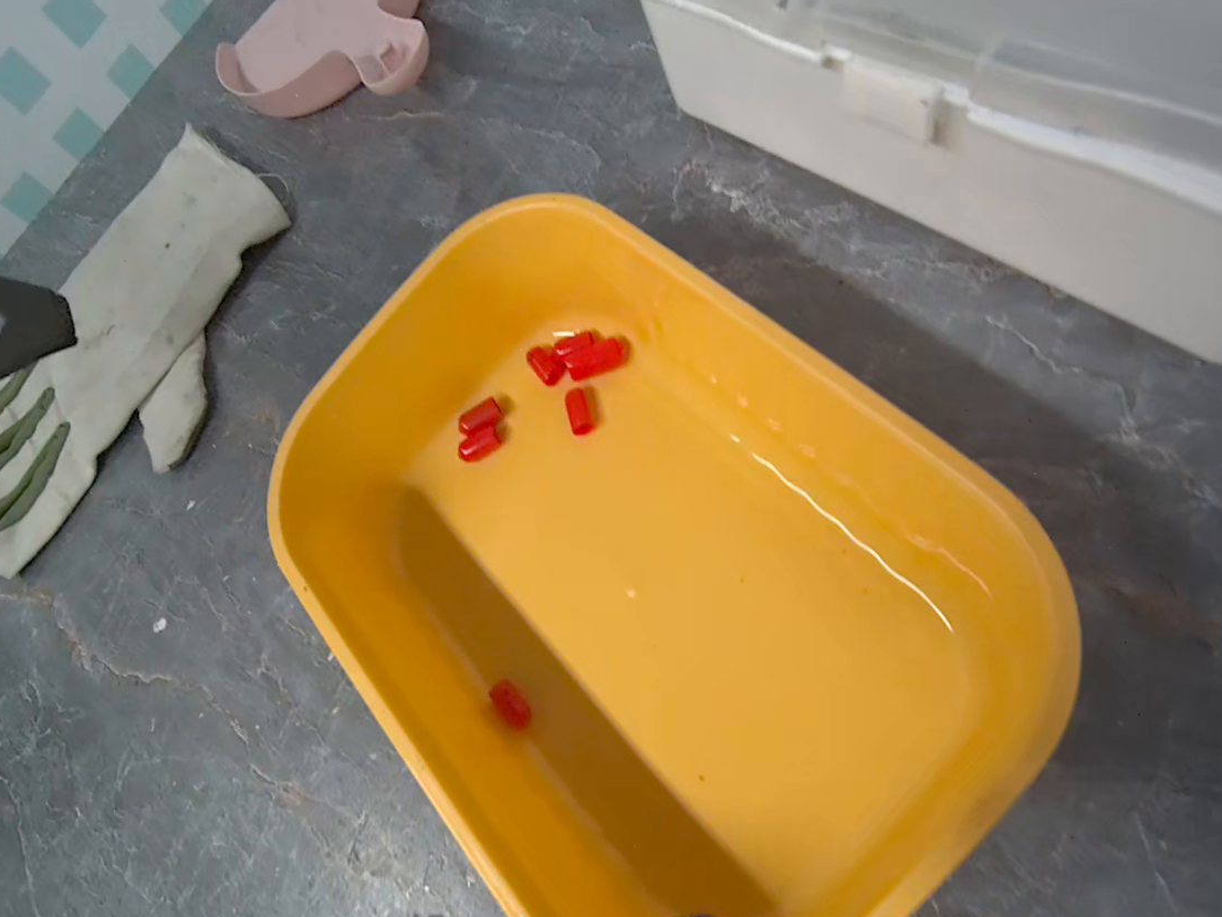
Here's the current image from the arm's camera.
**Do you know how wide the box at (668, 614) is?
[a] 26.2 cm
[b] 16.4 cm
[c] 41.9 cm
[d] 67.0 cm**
b

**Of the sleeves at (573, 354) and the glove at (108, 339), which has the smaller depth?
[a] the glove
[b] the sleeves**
b

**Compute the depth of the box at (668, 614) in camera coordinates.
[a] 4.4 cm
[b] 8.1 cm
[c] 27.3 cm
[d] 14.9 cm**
c

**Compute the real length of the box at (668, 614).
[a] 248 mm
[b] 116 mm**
a

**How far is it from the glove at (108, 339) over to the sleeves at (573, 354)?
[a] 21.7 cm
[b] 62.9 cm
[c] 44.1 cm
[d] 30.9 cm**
d

